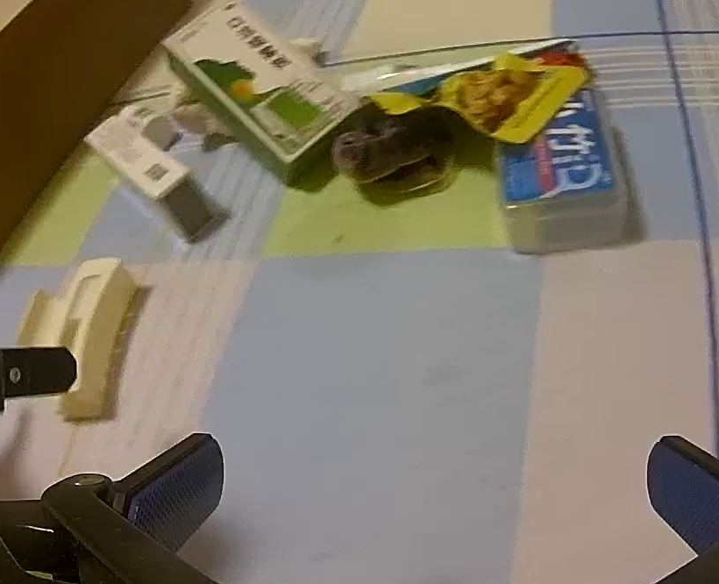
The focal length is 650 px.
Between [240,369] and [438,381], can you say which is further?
[240,369]

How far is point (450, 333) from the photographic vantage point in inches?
10.85

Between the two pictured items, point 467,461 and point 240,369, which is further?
point 240,369

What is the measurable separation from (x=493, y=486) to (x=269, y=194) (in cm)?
21.3

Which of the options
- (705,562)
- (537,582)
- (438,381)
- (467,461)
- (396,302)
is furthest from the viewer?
(396,302)

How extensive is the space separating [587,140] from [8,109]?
1.288 feet

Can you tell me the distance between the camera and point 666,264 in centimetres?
26.0

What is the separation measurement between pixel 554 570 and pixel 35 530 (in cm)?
17.7

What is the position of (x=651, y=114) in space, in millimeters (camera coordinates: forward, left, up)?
(316, -154, 95)

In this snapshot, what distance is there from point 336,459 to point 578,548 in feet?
0.331

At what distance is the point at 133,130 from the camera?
0.394 metres

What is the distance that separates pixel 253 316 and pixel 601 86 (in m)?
0.228

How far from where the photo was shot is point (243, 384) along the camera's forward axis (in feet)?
0.963

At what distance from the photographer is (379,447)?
0.834ft

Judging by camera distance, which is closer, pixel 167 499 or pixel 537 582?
pixel 167 499

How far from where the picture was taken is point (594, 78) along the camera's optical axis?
1.133 ft

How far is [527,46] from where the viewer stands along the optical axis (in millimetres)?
381

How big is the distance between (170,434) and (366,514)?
0.342 feet

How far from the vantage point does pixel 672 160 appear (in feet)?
0.965

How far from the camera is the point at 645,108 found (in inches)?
12.59

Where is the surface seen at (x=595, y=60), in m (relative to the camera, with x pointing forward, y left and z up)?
(0.355, -0.138, 0.138)

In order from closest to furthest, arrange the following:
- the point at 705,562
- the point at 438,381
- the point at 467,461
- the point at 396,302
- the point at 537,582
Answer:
the point at 705,562
the point at 537,582
the point at 467,461
the point at 438,381
the point at 396,302

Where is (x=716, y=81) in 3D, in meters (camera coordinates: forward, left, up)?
(0.316, -0.198, 0.119)
